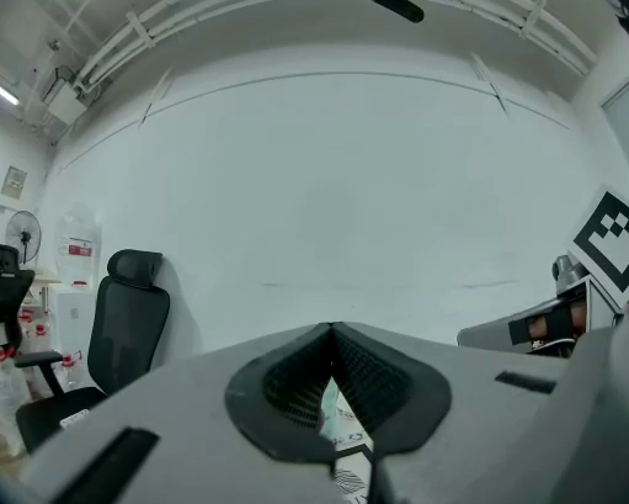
How much distance separates the camera from the spot at pixel <484, 212>? Answer in a sentence.
That's 58.6 centimetres.
Please tell me the depth of the spot at pixel <222, 143> as seen from the camera. Answer in a sentence.
The spot at pixel <222, 143> sits about 78.9 centimetres away.
Depth-wise, which is further back, the spot at pixel <288, 252> or the spot at pixel <191, 152>? Answer in a sentence.
My answer is the spot at pixel <191, 152>.
distance from camera to the spot at pixel <187, 349>? Tell me briefly.
Around 69.2 centimetres.
